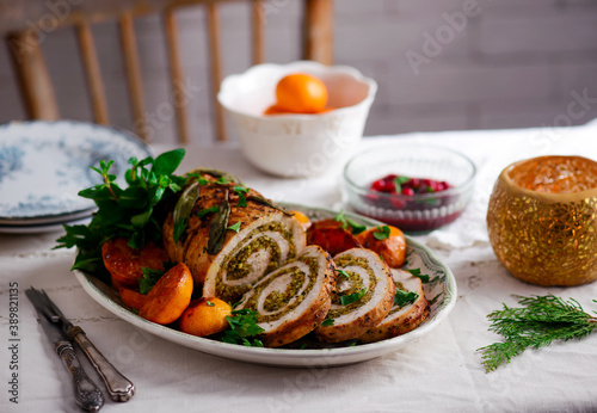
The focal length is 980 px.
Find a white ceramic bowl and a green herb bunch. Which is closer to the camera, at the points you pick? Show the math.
White ceramic bowl: at (297, 130), depth ≈ 115.0 cm
Green herb bunch: at (125, 208), depth ≈ 95.0 cm
Depths: 95.0 < 115.0
Closer to the camera: green herb bunch
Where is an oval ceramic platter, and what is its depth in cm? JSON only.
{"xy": [307, 358], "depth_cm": 80.4}
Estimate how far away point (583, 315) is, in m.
0.88
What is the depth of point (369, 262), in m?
0.89
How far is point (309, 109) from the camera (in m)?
1.17
